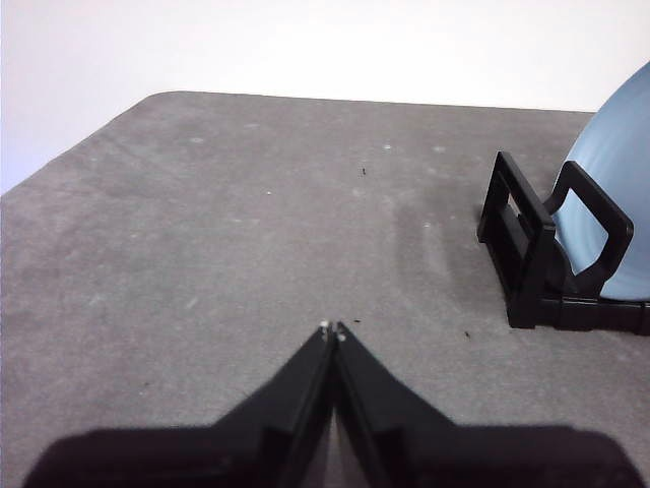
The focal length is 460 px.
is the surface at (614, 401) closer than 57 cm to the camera yes
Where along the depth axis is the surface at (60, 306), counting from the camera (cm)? 30.7 cm
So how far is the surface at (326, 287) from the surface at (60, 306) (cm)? 17.8 cm
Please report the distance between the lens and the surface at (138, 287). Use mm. 327 mm
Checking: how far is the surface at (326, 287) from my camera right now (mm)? 336 mm
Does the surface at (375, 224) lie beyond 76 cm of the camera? no
